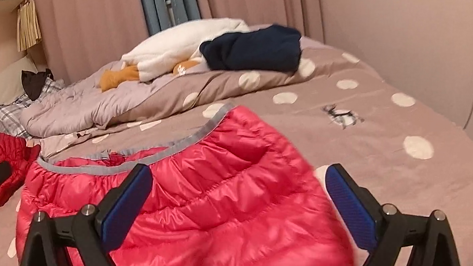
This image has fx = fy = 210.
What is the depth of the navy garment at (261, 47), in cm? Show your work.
Physical size ≈ 32.4 cm
Edge pixels: (200, 45), (300, 49)
Apparent size = √((300 − 200)² + (49 − 45)²) = 100 px
Distance = focal length × physical size / apparent size = 210 × 32.4 / 100 = 68.0 cm
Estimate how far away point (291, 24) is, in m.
1.402
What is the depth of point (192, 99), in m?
0.586
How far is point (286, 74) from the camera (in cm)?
62.1
